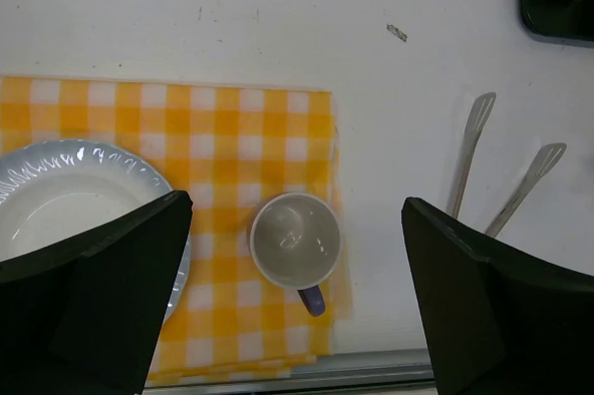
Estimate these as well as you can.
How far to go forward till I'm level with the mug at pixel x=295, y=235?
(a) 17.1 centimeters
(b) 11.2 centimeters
(b) 11.2 centimeters

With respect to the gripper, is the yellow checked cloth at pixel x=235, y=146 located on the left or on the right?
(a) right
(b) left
(b) left

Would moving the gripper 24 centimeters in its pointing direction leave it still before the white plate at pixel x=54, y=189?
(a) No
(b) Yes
(a) No

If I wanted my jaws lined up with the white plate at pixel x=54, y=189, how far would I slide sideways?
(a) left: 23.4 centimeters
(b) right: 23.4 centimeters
(a) left: 23.4 centimeters

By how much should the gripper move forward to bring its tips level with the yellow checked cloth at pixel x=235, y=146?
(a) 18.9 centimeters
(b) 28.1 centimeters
(a) 18.9 centimeters

